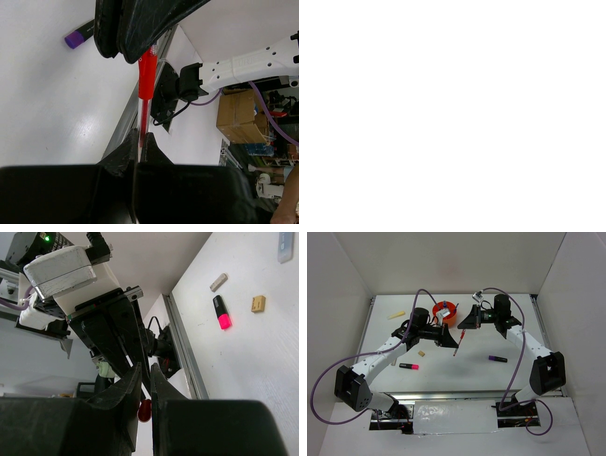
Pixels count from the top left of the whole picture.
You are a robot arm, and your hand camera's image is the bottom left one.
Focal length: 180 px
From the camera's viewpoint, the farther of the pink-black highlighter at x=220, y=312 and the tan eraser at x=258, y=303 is the pink-black highlighter.
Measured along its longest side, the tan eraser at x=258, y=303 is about 1.4 inches.
